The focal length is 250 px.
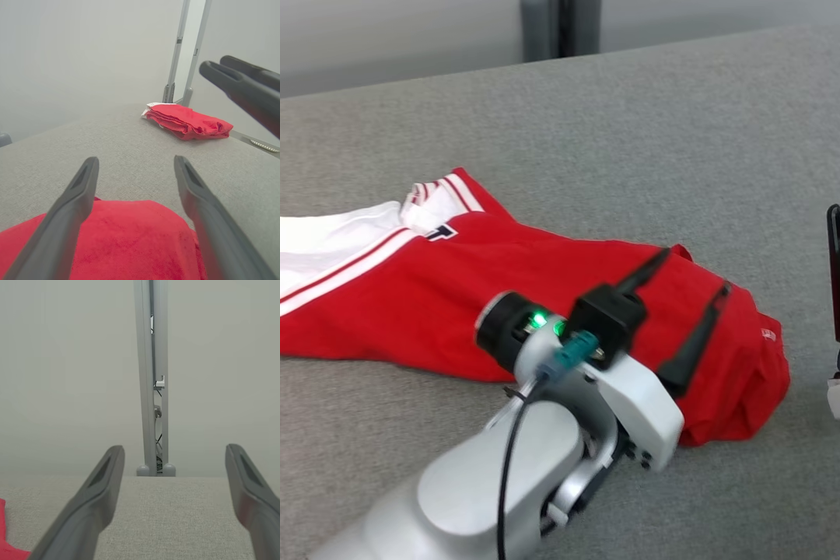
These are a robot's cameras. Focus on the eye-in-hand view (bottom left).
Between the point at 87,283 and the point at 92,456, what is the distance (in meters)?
0.45

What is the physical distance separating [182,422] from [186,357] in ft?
0.58

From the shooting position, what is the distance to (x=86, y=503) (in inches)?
3.07

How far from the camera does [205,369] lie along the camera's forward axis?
0.64 metres

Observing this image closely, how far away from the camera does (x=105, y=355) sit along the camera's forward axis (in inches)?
25.93

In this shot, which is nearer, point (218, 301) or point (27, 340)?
point (218, 301)

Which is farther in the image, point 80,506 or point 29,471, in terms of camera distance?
point 29,471

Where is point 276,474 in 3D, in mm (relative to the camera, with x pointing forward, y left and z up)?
(701, -406, -162)

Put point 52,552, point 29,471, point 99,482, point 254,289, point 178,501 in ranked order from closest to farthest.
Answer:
point 52,552 < point 99,482 < point 178,501 < point 254,289 < point 29,471

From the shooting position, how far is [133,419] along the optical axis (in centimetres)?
70.4

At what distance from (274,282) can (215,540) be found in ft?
1.90

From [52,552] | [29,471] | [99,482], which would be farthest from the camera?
[29,471]

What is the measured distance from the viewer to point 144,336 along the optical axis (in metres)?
0.64

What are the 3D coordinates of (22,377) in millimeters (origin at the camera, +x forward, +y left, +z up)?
(701, 305, 110)

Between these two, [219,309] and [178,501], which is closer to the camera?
[178,501]

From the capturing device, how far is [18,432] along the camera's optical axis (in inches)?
29.60

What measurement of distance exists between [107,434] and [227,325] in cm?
42.6

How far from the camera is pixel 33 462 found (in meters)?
0.78

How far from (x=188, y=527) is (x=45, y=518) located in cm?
18.7

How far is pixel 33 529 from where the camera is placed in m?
0.32

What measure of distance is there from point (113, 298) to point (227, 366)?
0.32 metres

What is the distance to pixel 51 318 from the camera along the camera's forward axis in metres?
0.65

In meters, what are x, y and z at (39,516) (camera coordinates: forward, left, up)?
(0.343, 0.132, -0.129)
